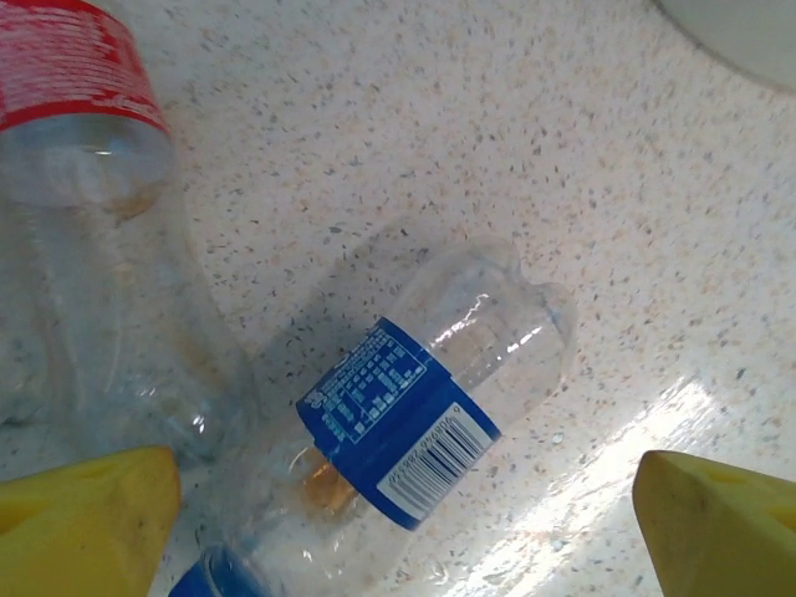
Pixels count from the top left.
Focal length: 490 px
Suppose a detector swapped the horizontal pixel positions of the red-labelled bottle at (x=86, y=187) and the blue-labelled bottle at (x=404, y=417), with x growing rightward. Would the x-value it gives the red-labelled bottle at (x=86, y=187) be too large or too small?
too large
Seen from the camera, is the motion left or right when the hand shifts sideways from where the red-labelled bottle at (x=86, y=187) is to where the blue-labelled bottle at (x=404, y=417) is?
right
